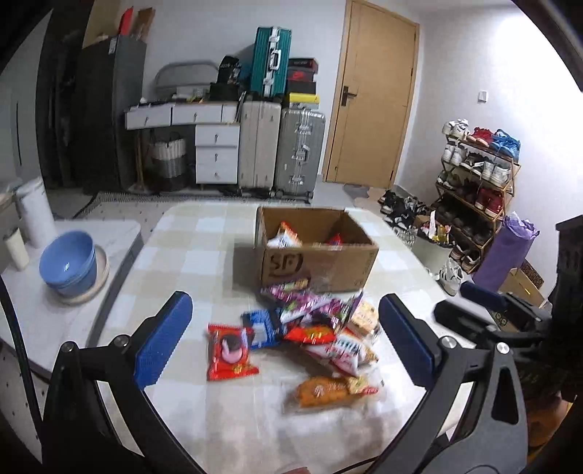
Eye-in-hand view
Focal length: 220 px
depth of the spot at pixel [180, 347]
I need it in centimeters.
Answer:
The spot at pixel [180, 347] has a depth from the camera of 32.8cm.
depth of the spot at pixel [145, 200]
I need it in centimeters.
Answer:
The spot at pixel [145, 200] has a depth from the camera of 199.9cm.
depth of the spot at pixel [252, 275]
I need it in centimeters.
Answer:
The spot at pixel [252, 275] has a depth from the camera of 52.2cm.
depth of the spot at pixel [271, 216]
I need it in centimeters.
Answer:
The spot at pixel [271, 216] has a depth from the camera of 57.8cm.
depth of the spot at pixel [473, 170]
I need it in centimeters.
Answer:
The spot at pixel [473, 170] has a depth from the camera of 133.8cm.
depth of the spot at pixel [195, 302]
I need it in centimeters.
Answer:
The spot at pixel [195, 302] has a depth from the camera of 42.6cm.
